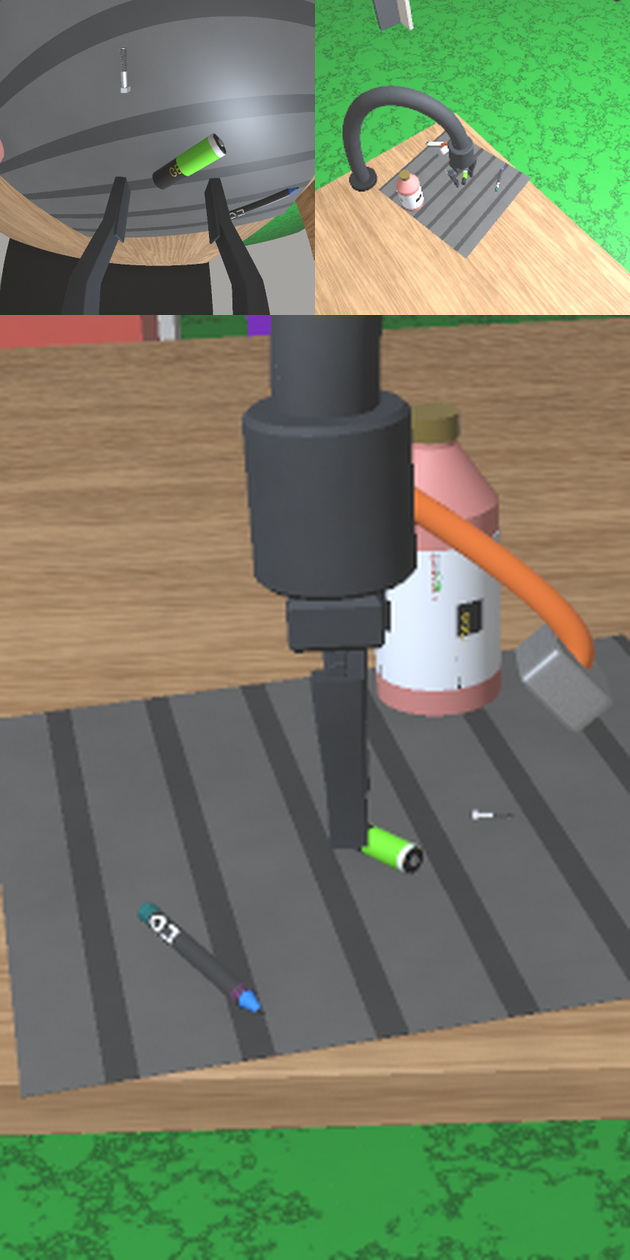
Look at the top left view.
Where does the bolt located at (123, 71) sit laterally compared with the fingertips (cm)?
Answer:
1.9cm left.
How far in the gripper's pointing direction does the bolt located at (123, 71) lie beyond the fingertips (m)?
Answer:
0.012m.
